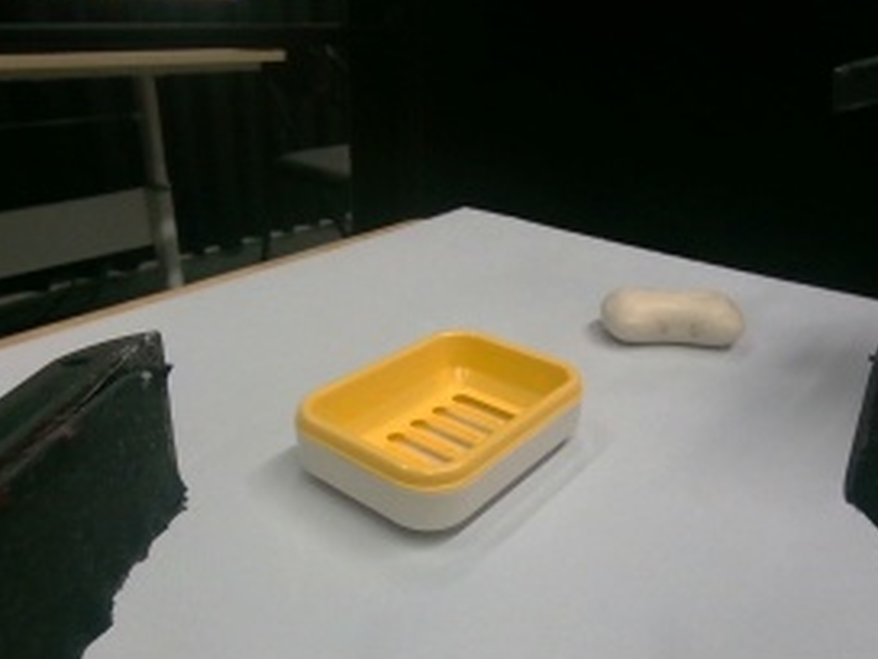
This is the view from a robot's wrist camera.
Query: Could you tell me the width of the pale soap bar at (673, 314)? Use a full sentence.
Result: The breadth of the pale soap bar at (673, 314) is about 3.5 centimeters.
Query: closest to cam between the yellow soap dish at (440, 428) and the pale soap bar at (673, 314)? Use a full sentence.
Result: Depth-wise, of the yellow soap dish at (440, 428) and the pale soap bar at (673, 314), the nearer is the yellow soap dish.
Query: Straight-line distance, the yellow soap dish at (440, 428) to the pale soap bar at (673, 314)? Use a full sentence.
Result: In the real scene, the yellow soap dish at (440, 428) and the pale soap bar at (673, 314) are separated by 19.9 centimeters, point to point.
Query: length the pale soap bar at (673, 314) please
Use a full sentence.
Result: From one end to the other, the pale soap bar at (673, 314) is roughly 9.4 centimeters.
